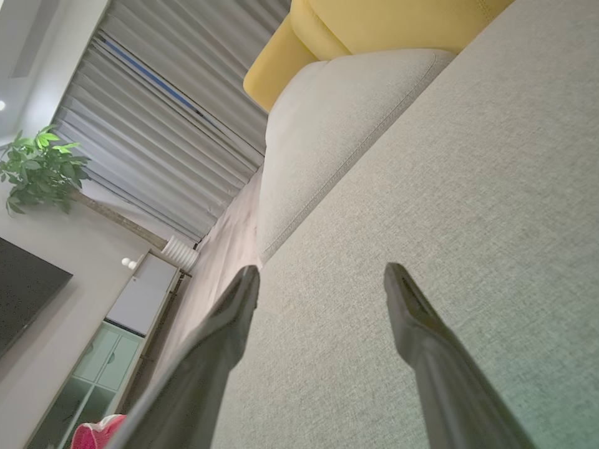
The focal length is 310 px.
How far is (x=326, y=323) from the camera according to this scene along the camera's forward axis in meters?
0.237

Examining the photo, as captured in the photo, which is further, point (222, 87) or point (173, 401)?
point (222, 87)

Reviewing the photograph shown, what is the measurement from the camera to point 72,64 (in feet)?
10.699

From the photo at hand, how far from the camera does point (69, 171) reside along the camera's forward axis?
2.976 meters

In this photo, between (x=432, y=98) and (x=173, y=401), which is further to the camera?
(x=432, y=98)

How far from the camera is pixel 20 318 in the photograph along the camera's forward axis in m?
2.125

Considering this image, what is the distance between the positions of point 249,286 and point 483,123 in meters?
0.233

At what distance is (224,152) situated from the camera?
12.433ft

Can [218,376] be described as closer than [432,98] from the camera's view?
Yes

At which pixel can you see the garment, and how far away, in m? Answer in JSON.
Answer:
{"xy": [95, 433], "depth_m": 0.443}

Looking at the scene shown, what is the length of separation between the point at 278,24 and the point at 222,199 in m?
2.045

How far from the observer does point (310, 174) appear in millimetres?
635

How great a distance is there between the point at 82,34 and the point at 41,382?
10.362ft

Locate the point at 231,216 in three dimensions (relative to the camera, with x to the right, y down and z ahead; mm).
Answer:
(-748, -88, 3442)

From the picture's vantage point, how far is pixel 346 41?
51.24 inches

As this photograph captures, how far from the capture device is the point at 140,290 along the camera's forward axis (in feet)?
8.708

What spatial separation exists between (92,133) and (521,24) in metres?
4.295

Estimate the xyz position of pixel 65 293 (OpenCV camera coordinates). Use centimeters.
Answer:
(-193.9, 57.3, 257.0)
